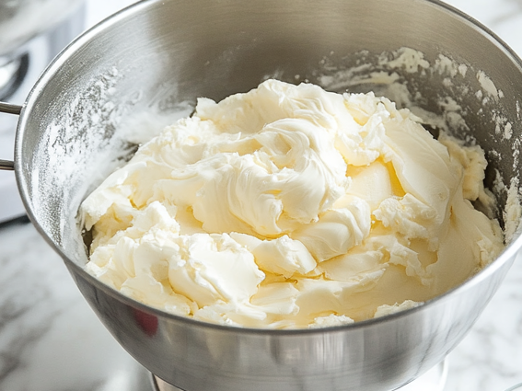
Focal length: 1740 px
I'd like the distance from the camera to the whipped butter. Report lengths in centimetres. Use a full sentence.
By my estimate, the whipped butter is 72.7 cm from the camera.
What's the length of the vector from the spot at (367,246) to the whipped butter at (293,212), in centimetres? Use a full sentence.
The distance from the spot at (367,246) to the whipped butter at (293,212) is 3.4 cm.
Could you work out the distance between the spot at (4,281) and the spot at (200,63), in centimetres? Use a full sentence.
Measured point to point, the spot at (4,281) and the spot at (200,63) are 13.9 cm apart.
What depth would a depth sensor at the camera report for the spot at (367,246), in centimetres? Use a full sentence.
The spot at (367,246) lies at roughly 72.9 cm from the camera.
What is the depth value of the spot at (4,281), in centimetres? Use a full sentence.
The distance from the camera to the spot at (4,281) is 82.0 cm.
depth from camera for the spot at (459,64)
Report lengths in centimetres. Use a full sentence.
The depth of the spot at (459,64) is 77.3 cm.
